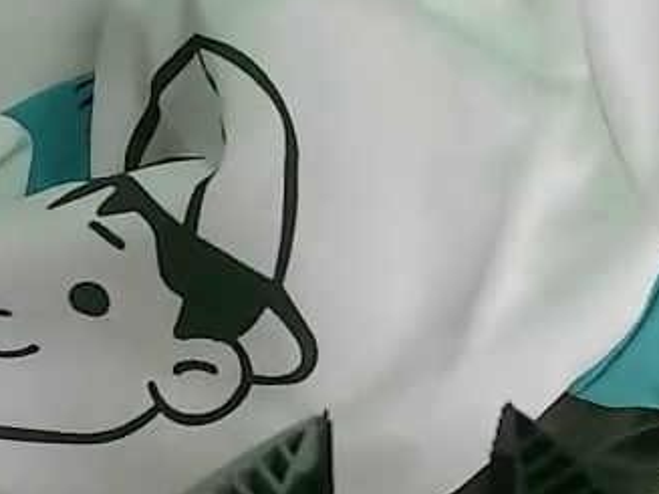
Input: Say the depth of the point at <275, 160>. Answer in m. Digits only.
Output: 0.192
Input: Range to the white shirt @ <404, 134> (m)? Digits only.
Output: 0.198
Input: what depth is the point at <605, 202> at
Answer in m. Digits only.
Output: 0.193
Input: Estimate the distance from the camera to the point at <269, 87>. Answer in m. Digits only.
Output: 0.195
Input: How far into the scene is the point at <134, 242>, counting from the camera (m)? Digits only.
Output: 0.192
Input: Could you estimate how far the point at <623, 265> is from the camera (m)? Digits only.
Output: 0.189
